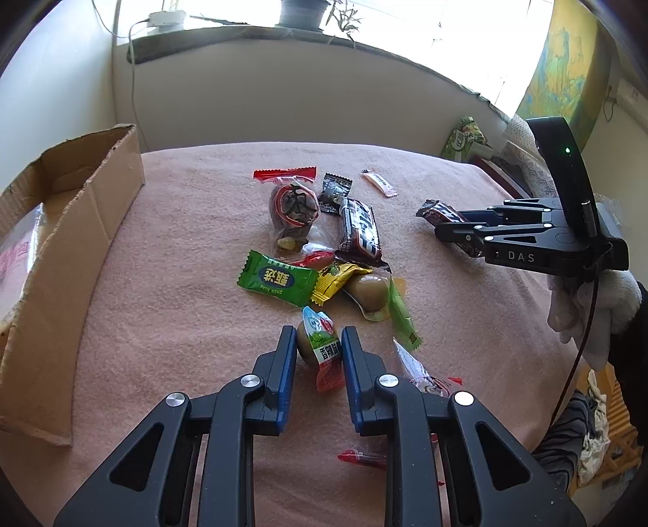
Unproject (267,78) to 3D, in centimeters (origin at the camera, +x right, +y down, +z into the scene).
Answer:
(-13.7, -49.7, 50.0)

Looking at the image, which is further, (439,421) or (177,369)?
(177,369)

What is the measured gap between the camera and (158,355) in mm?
107

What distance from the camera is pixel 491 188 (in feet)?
1.218

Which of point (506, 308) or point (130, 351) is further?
point (506, 308)

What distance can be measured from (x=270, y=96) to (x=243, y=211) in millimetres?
550

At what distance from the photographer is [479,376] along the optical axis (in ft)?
0.440

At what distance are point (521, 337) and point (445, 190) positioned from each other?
21.8cm

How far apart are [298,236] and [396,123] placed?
78.2 centimetres

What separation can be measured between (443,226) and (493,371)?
13.2 cm

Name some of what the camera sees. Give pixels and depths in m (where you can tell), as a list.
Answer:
- small egg packet (324, 349): 0.104 m
- open cardboard box (81, 227)
- green candy (278, 278): 0.148 m
- bar (440, 211): 0.208 m
- pink cloth (182, 324): 0.124 m

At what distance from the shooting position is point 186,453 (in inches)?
1.98

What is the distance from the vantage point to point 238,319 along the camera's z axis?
13.5 cm

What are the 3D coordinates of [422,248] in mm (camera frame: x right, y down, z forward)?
(92, -19, 209)

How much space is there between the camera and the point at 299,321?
0.141 meters

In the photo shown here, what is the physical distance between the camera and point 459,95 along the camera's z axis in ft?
2.160

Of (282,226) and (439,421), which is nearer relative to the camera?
(439,421)

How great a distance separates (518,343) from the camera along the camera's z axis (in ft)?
0.510
